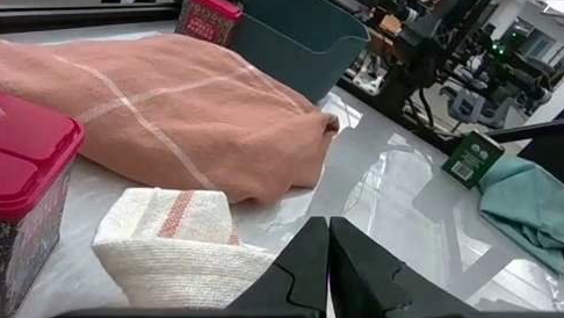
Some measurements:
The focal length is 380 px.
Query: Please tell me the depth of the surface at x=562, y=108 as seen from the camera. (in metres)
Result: Depth: 3.484 m.
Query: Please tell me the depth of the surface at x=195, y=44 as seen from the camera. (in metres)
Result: Depth: 0.409 m.
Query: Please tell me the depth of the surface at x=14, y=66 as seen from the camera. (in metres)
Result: Depth: 0.255 m.
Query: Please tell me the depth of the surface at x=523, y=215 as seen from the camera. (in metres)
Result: Depth: 0.550 m.
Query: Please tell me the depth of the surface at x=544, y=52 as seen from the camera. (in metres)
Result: Depth: 3.981 m.
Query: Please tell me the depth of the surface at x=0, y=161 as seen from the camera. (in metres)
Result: Depth: 0.141 m.
